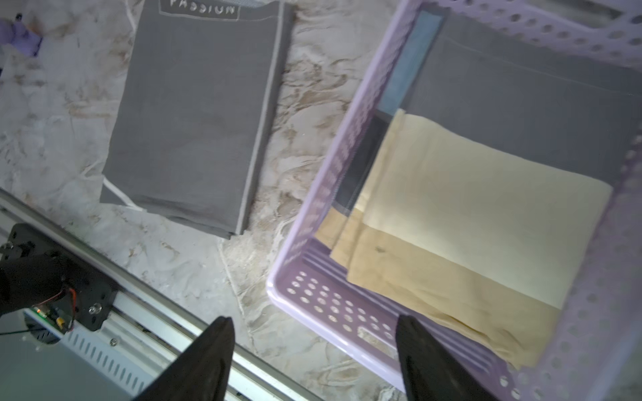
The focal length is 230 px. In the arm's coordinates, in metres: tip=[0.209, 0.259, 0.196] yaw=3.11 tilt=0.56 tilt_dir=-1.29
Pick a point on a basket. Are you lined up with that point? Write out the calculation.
Basket: pixel (348, 315)
Where the gripper would land: (343, 260)
Offset right in the picture ≈ 0.006 m
Offset up in the picture ≈ -0.045 m
Picture right, in the arm's axes = (cos(yaw), sin(yaw)) = (cos(3.11), sin(3.11)) = (-1.000, 0.032)
Picture up, in the arm's axes = (-sin(yaw), cos(yaw)) = (-0.032, -1.000)
Move = offset right × picture right + offset up × picture up = 0.006 × (-1.000, 0.032) + (-0.045) × (-0.032, -1.000) = (-0.005, 0.045) m
New position = tip + move = (0.209, 0.259) + (-0.005, 0.045) = (0.204, 0.304) m
Length of the move = √((-0.005)² + 0.045²) = 0.045 m
Lined up (within 0.02 m)? 0.045 ≥ 0.02, so no
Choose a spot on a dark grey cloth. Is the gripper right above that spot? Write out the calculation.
Dark grey cloth: pixel (192, 128)
Where the gripper would land: (343, 260)
Offset right in the picture ≈ -0.207 m
Offset up in the picture ≈ 0.154 m
Picture right, in the arm's axes = (cos(yaw), sin(yaw)) = (cos(3.11), sin(3.11)) = (-1.000, 0.032)
Picture up, in the arm's axes = (-sin(yaw), cos(yaw)) = (-0.032, -1.000)
Move = offset right × picture right + offset up × picture up = -0.207 × (-1.000, 0.032) + 0.154 × (-0.032, -1.000) = (0.202, -0.161) m
New position = tip + move = (0.209, 0.259) + (0.202, -0.161) = (0.411, 0.098) m
Length of the move = √(0.202² + (-0.161)²) = 0.258 m
Lined up (within 0.02 m)? 0.258 ≥ 0.02, so no
